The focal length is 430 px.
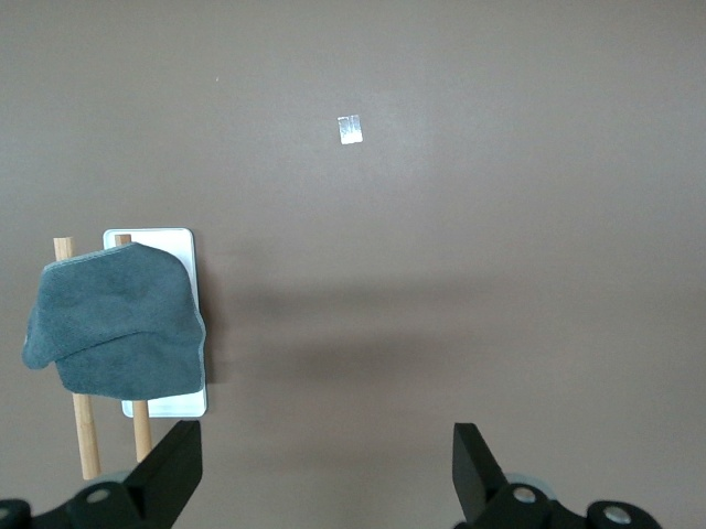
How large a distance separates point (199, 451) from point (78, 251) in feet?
1.553

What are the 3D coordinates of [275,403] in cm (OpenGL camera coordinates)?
(-10.4, -17.3, -54.9)

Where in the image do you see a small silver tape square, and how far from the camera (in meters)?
(351,129), 0.490 meters

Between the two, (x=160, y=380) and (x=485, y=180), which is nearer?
(x=160, y=380)

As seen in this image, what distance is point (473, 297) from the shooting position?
522 mm

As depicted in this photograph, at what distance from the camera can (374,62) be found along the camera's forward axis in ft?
1.566

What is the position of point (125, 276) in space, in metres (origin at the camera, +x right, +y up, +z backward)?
(-0.219, -0.006, -0.403)

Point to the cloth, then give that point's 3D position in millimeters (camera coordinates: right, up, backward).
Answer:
(116, 324), at (-225, -52, -398)

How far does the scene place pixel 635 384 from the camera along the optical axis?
0.538 meters

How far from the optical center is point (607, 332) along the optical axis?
1.728ft

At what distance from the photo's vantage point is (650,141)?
487mm

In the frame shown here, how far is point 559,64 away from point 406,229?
0.823 feet

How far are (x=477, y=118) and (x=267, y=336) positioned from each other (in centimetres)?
36.0

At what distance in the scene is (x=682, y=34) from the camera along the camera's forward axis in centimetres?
46.8

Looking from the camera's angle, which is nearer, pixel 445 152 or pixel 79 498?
pixel 79 498

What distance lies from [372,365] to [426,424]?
108 millimetres

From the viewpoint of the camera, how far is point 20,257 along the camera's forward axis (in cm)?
52.0

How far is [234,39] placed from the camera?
1.559ft

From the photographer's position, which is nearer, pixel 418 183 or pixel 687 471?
pixel 418 183
